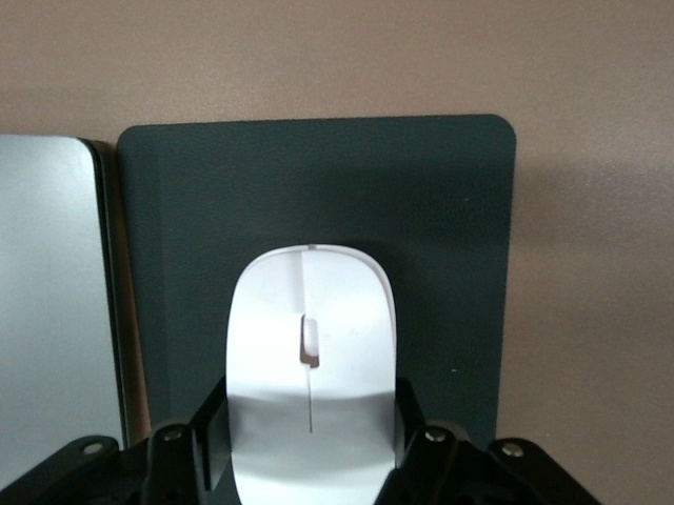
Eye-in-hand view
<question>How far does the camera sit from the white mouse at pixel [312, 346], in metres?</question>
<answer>0.134 m</answer>
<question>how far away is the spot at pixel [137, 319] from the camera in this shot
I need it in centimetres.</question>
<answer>18.4 cm</answer>
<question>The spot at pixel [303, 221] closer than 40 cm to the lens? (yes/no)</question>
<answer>Yes</answer>
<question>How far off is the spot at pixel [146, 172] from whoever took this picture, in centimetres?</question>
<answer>17.1 cm</answer>
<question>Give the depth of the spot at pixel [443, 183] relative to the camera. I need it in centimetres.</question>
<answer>16.3 cm</answer>
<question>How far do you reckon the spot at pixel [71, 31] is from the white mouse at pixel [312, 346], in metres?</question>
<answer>0.158 m</answer>
